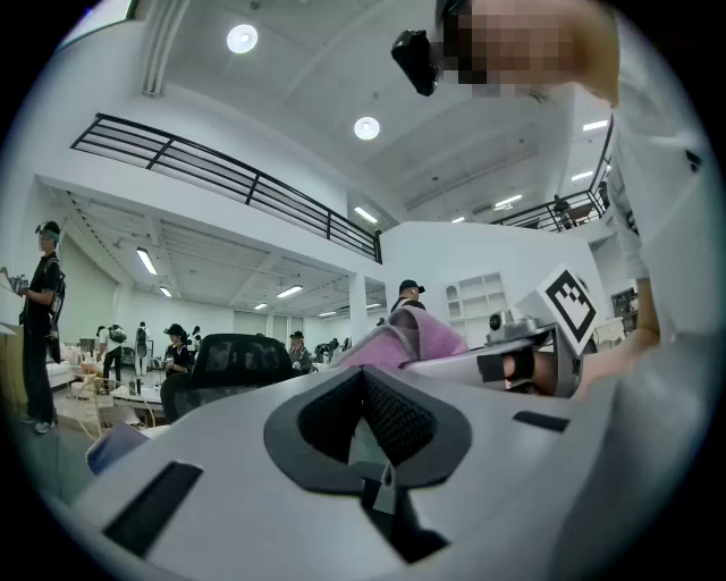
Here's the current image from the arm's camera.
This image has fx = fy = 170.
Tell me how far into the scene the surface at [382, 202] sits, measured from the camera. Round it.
4.6 m
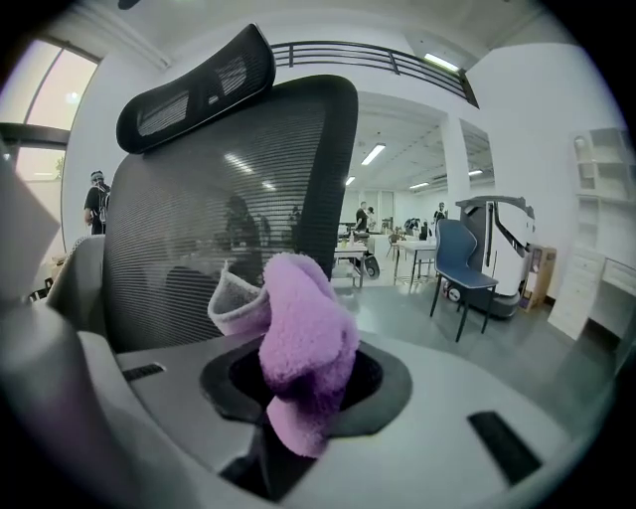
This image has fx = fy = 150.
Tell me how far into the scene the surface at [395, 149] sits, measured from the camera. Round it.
2.7 m
